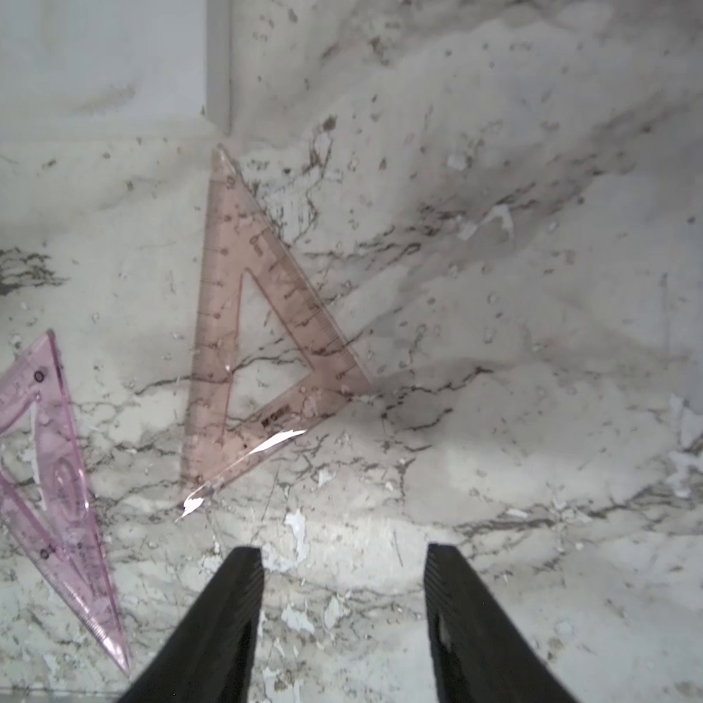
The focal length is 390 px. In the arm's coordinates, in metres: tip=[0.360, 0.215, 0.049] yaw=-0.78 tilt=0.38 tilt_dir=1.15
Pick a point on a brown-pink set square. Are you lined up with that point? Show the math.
Brown-pink set square: pixel (210, 340)
Going straight down, the gripper lands at: (352, 493)
Gap right in the image ≈ -0.049 m
Gap up in the image ≈ 0.048 m
Image right, in the arm's axes = (cos(yaw), sin(yaw)) = (cos(-0.78), sin(-0.78)) = (0.711, -0.703)
Image up, in the arm's axes = (-sin(yaw), cos(yaw)) = (0.703, 0.711)
Move = gap right * image right + gap up * image up = -0.049 * (0.711, -0.703) + 0.048 * (0.703, 0.711) = (-0.001, 0.069) m
Target = tip + move = (0.360, 0.215) + (-0.001, 0.069) = (0.359, 0.284) m
Distance to move = sqrt((-0.001)^2 + 0.069^2) = 0.069 m
Lined up (within 0.02 m)? 0.069 >= 0.02, so no
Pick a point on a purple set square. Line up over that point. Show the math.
Purple set square: pixel (67, 487)
Going straight down, the gripper lands at: (352, 493)
Gap right in the image ≈ -0.111 m
Gap up in the image ≈ -0.006 m
Image right, in the arm's axes = (cos(yaw), sin(yaw)) = (cos(-0.78), sin(-0.78)) = (0.711, -0.703)
Image up, in the arm's axes = (-sin(yaw), cos(yaw)) = (0.703, 0.711)
Move = gap right * image right + gap up * image up = -0.111 * (0.711, -0.703) + (-0.006) * (0.703, 0.711) = (-0.083, 0.074) m
Target = tip + move = (0.360, 0.215) + (-0.083, 0.074) = (0.277, 0.289) m
Distance to move = sqrt((-0.083)^2 + 0.074^2) = 0.111 m
Lined up already (within 0.02 m)? 0.111 >= 0.02, so no
